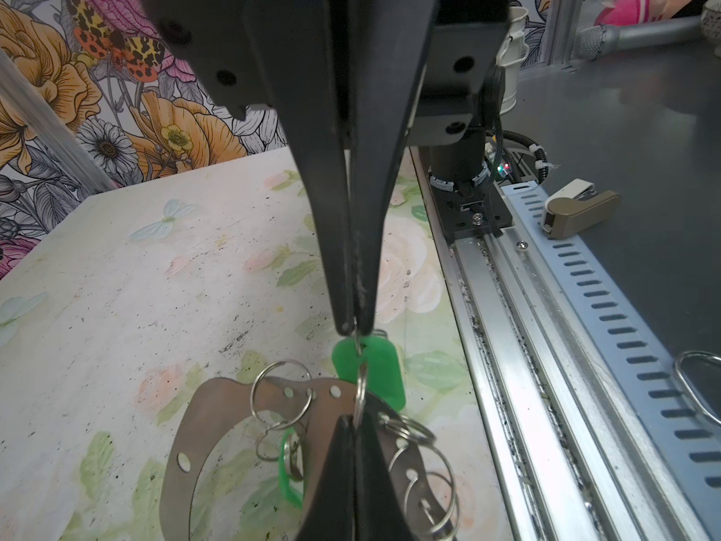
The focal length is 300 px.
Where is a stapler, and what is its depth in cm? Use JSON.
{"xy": [578, 207], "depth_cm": 28.2}
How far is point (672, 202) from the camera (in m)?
0.295
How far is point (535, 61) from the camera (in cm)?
57.1
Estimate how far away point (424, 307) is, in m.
0.286
